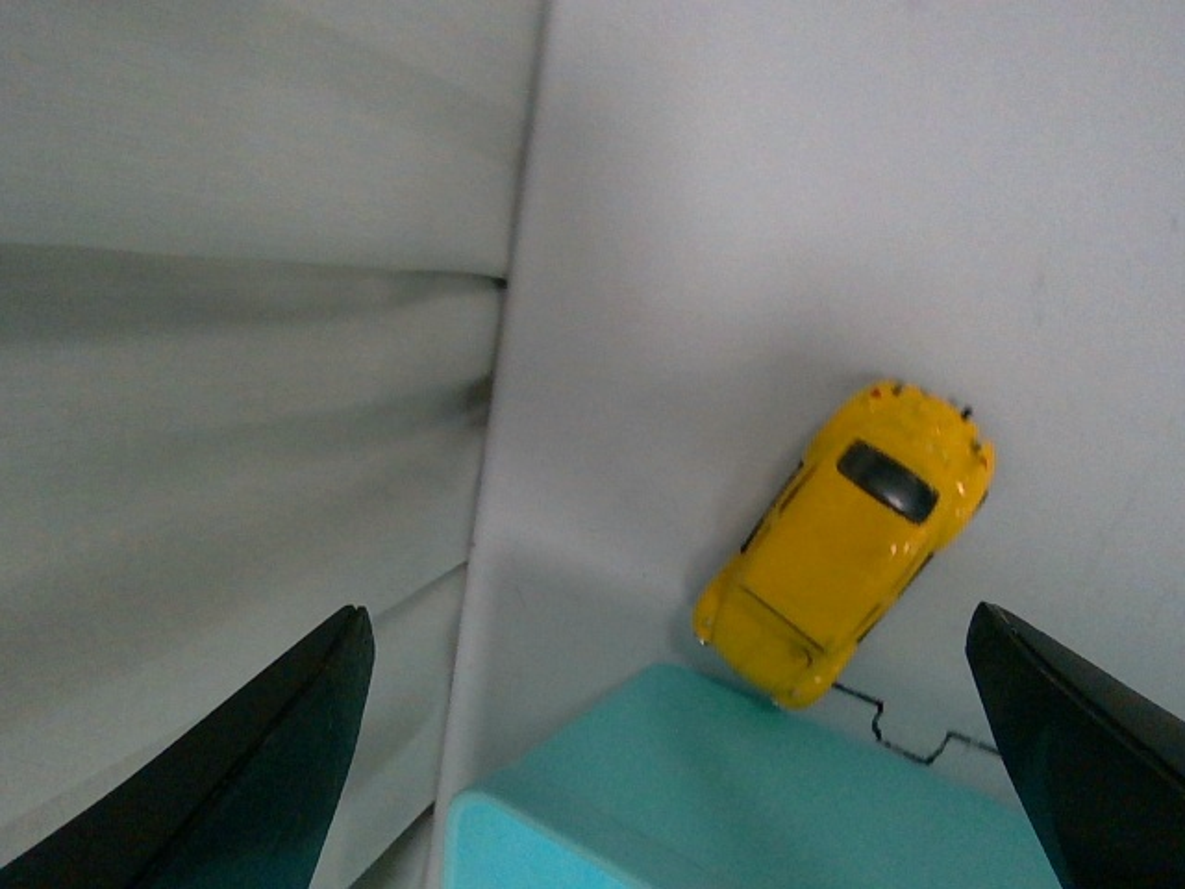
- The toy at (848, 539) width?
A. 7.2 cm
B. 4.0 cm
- B. 4.0 cm
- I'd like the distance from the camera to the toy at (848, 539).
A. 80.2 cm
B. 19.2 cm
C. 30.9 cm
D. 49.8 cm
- B. 19.2 cm
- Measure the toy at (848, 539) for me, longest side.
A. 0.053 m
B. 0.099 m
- B. 0.099 m
